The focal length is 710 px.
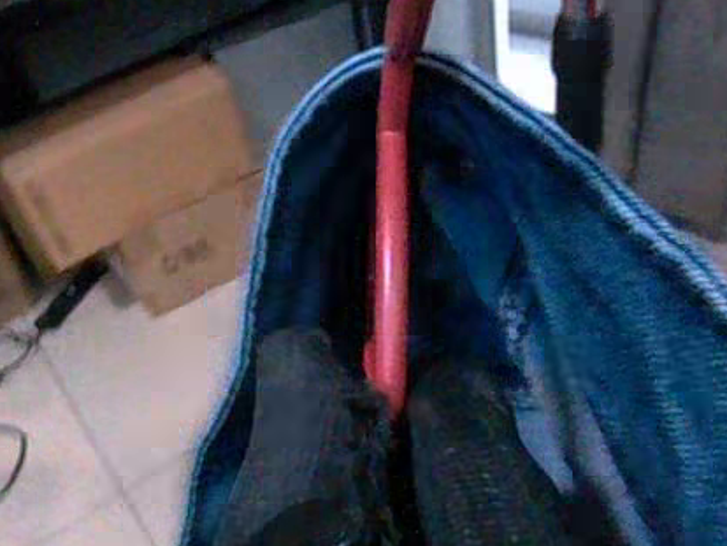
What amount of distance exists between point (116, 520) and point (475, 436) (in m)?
1.070

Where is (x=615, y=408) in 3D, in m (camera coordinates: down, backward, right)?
(0.019, -0.103, 0.036)

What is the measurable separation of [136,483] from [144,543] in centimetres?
11.1

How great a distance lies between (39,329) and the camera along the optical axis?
143.5 centimetres

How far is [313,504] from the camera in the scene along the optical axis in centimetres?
6.2

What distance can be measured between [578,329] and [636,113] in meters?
1.241

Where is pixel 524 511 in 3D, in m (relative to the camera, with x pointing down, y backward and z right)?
(0.020, -0.061, 0.014)

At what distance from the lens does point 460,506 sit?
6.3 cm

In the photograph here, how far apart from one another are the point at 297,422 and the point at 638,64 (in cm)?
125.5

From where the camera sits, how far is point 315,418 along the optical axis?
72 mm

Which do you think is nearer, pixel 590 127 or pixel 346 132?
pixel 346 132

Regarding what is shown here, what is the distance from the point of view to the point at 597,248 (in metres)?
0.095

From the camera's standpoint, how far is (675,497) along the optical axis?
9.2 centimetres

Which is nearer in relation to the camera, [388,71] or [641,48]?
[388,71]

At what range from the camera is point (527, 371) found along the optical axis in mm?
117

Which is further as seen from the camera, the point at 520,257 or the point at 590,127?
the point at 590,127

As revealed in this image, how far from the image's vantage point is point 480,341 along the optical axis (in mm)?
120

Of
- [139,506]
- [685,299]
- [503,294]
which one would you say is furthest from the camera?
[139,506]

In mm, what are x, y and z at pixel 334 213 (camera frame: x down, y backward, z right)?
(-10, -115, -5)

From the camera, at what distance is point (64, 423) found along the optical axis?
1195 millimetres

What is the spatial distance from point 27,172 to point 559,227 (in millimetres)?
1242

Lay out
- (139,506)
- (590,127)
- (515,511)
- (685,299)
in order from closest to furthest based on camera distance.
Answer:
(515,511), (685,299), (590,127), (139,506)
